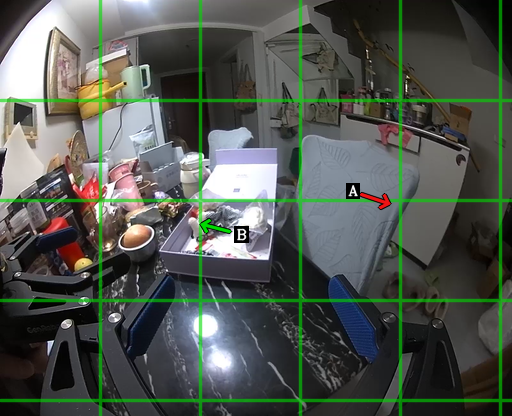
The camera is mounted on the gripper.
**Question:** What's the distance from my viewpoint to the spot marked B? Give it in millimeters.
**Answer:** 461mm

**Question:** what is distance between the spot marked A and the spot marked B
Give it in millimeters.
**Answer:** 493mm

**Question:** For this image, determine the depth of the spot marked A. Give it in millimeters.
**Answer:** 444mm

